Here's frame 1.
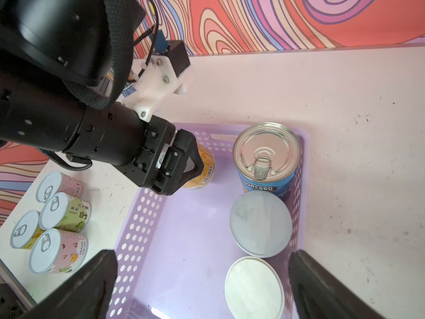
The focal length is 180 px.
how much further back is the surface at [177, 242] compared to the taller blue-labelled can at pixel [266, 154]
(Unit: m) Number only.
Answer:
0.089
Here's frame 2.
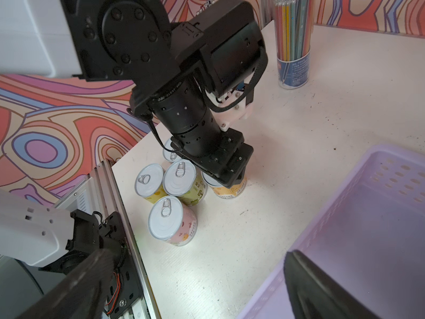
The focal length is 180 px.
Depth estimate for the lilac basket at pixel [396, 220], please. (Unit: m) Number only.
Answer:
0.267
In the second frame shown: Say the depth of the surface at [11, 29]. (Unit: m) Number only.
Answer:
0.098
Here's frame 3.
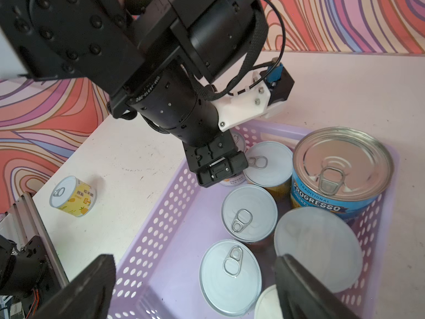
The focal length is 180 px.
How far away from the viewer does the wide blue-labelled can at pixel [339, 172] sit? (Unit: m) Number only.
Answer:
0.208
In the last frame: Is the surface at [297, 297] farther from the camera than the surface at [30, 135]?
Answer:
no
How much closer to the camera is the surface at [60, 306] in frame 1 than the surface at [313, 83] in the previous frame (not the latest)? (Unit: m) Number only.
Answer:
0.374
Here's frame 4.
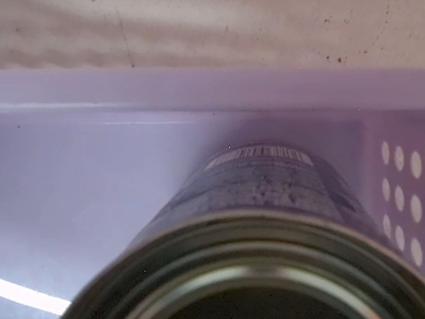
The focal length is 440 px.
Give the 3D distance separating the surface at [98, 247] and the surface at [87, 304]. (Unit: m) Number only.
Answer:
0.136
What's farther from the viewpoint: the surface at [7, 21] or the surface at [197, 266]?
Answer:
surface at [7, 21]
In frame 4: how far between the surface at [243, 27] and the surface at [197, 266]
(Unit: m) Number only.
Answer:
0.138
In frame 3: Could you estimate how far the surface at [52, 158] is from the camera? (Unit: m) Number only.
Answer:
0.576
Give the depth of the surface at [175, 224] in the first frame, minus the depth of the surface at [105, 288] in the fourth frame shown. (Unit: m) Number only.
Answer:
0.261
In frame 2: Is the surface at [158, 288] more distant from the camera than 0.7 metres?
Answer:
no
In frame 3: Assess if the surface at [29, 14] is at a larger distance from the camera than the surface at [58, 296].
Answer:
yes
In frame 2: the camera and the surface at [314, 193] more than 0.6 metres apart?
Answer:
no
